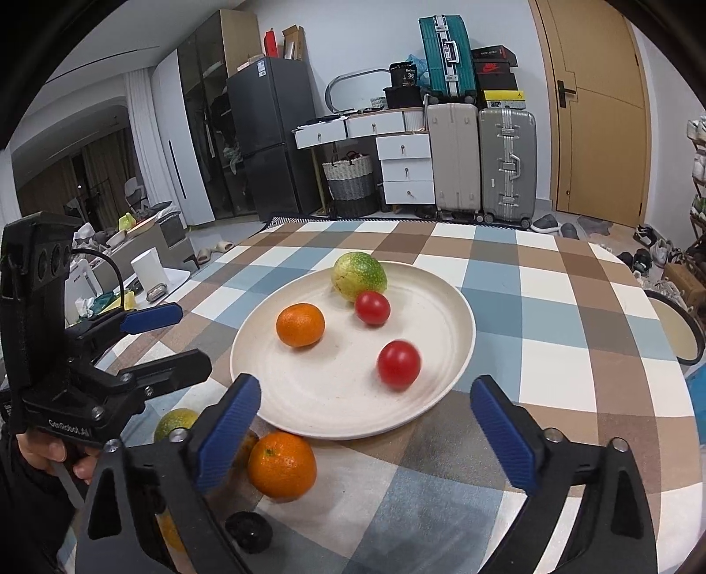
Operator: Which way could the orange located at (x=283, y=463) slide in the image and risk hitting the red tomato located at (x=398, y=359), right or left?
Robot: Right.
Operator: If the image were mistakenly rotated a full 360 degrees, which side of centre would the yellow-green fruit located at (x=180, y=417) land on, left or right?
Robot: Left.
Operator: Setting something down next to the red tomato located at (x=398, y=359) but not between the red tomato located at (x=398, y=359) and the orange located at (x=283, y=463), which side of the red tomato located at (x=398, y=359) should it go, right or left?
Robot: Right.
